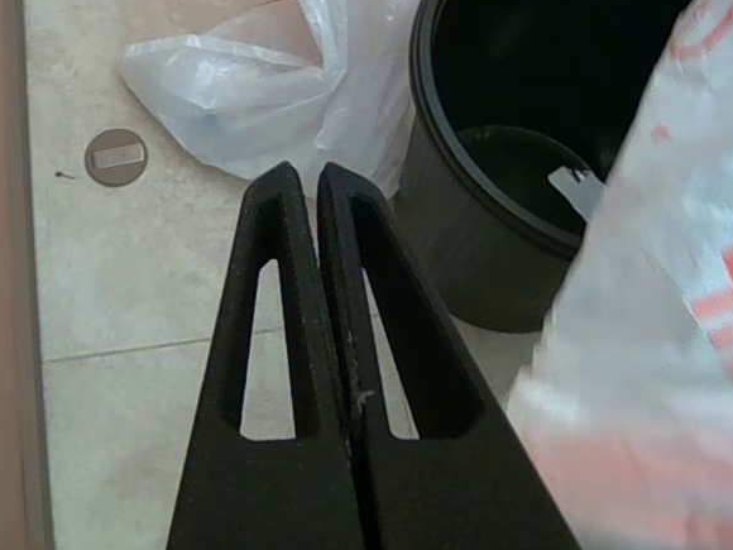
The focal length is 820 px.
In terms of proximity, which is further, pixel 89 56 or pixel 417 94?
pixel 89 56

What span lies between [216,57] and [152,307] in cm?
22.8

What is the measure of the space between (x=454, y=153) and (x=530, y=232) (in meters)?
0.059

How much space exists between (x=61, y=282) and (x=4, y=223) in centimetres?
9.7

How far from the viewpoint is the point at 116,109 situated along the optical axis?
75.8 cm

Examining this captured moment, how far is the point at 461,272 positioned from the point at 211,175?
0.910 feet

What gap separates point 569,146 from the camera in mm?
794

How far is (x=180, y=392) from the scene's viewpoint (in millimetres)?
676

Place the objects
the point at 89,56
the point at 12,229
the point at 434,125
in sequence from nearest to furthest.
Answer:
the point at 434,125 → the point at 12,229 → the point at 89,56

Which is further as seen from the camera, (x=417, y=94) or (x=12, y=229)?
(x=12, y=229)

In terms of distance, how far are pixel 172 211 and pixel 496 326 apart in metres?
0.297

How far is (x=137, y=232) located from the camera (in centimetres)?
71.7

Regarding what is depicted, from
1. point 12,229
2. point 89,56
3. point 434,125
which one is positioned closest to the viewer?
point 434,125

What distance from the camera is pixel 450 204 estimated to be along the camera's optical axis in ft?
1.644

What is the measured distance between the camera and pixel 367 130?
0.625 m

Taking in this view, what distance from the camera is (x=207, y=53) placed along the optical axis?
709mm

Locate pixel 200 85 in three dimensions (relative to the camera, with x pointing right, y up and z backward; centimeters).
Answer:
(-14.6, 16.6, -69.6)

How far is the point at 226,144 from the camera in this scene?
0.703 m

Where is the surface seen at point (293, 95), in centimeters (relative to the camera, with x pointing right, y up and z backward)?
(-6.1, 14.6, -65.8)

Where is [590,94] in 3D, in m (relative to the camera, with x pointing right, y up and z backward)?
(0.185, 0.154, -0.724)

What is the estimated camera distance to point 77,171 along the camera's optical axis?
2.393ft

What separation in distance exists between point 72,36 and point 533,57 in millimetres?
443

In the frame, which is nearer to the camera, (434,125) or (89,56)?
(434,125)
